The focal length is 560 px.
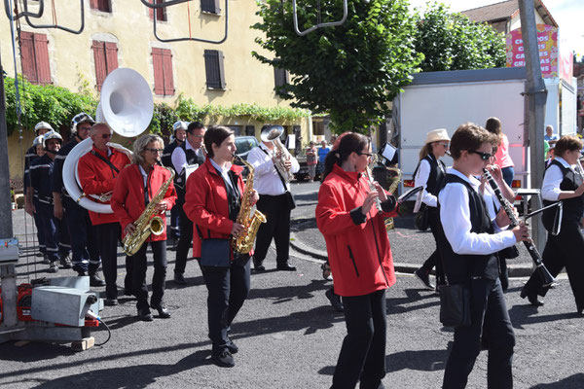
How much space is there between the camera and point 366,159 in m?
3.48

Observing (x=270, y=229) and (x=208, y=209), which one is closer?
(x=208, y=209)

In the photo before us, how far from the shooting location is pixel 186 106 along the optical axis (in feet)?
82.2

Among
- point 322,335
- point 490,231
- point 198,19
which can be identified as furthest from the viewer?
point 198,19

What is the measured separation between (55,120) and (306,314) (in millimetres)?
17288

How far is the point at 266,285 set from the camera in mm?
6832

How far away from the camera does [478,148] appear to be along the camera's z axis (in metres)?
3.10

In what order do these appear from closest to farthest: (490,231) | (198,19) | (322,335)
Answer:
(490,231) < (322,335) < (198,19)

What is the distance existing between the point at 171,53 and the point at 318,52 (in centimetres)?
1581

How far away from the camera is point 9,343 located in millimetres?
4949

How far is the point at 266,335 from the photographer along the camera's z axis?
198 inches

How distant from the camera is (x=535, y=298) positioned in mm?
5484

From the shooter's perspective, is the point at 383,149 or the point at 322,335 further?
the point at 383,149

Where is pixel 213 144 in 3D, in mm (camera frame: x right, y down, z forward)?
(-612, -392, 4367)

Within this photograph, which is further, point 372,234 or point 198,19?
point 198,19

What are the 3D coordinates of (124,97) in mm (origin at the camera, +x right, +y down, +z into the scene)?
(-2108, -1216, 7016)

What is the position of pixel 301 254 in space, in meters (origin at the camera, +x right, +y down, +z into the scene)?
(0.15, 0.95, 8.87)

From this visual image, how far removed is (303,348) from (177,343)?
1109 mm

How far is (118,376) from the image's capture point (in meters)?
4.19

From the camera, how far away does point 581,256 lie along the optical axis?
514 centimetres

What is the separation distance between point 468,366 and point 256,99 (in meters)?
26.2

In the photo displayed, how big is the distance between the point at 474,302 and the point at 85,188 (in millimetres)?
4356

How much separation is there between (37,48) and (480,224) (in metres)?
21.3
